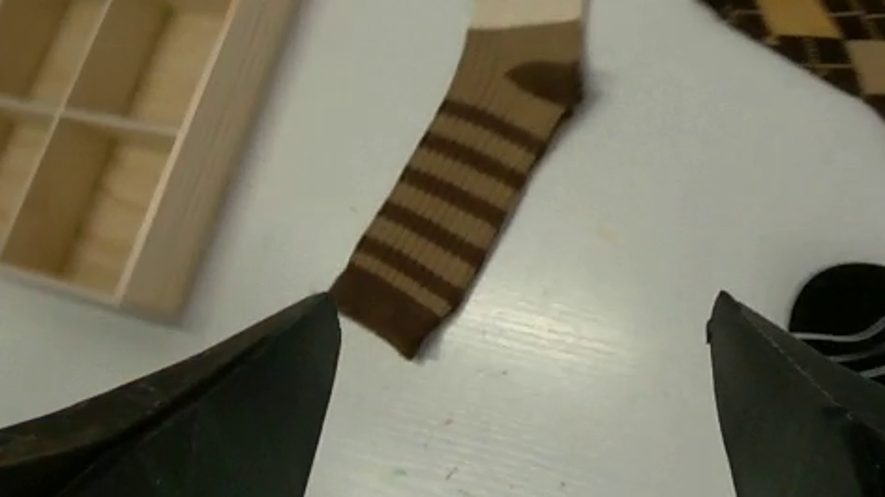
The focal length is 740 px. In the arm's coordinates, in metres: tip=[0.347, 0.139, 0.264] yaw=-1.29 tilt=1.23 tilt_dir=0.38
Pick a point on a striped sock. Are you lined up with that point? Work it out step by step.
Striped sock: pixel (417, 259)
Going straight down, the gripper lands at: (684, 416)
Gap right in the picture ≈ -0.151 m
Gap up in the picture ≈ 0.094 m
Picture right, in the arm's axes = (cos(yaw), sin(yaw)) = (cos(-1.29), sin(-1.29)) = (0.277, -0.961)
Picture up, in the arm's axes = (-sin(yaw), cos(yaw)) = (0.961, 0.277)
Move = gap right · picture right + gap up · picture up = -0.151 · (0.277, -0.961) + 0.094 · (0.961, 0.277) = (0.049, 0.171) m
New position = tip + move = (0.347, 0.139) + (0.049, 0.171) = (0.396, 0.310) m
Length of the move = √(0.049² + 0.171²) = 0.178 m
Lined up (within 0.02 m)? 0.178 ≥ 0.02, so no
